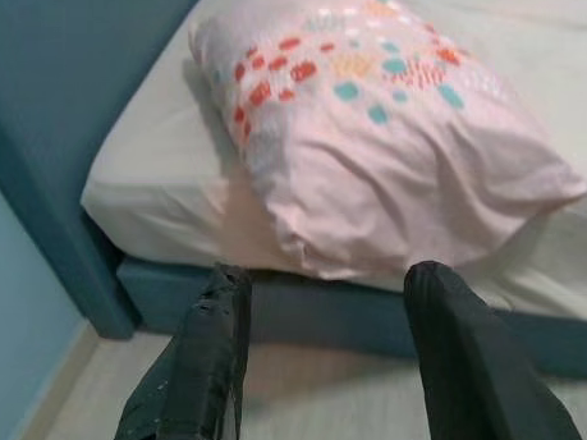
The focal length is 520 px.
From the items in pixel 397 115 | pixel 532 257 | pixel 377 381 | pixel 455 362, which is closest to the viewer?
pixel 455 362

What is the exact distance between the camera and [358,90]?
0.60 m

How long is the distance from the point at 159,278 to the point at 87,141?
27.1cm

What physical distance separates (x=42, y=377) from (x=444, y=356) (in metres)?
1.05

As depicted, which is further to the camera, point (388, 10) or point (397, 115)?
point (388, 10)

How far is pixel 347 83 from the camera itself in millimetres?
609

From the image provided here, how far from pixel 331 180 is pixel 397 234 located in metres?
0.11

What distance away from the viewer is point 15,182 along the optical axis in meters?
0.81

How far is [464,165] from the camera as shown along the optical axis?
588mm

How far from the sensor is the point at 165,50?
1.13m

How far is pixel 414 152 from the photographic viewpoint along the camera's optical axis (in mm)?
574

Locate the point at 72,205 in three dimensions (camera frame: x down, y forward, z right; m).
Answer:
(-0.025, 0.868, -0.373)

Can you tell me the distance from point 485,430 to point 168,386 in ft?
0.14

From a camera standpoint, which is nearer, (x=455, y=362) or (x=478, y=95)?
(x=455, y=362)

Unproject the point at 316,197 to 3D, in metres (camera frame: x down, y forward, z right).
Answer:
(-0.024, 0.560, 0.025)

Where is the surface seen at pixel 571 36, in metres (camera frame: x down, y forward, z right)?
(-0.321, 0.934, 0.485)

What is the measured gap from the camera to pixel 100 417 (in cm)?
96.1

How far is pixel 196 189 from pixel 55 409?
54.4cm

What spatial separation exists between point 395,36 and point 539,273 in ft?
1.24

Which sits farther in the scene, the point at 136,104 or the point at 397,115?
the point at 136,104

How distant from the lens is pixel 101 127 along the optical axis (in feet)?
3.09

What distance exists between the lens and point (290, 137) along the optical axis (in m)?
0.58

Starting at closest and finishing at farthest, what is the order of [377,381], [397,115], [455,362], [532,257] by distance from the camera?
[455,362] < [397,115] < [532,257] < [377,381]
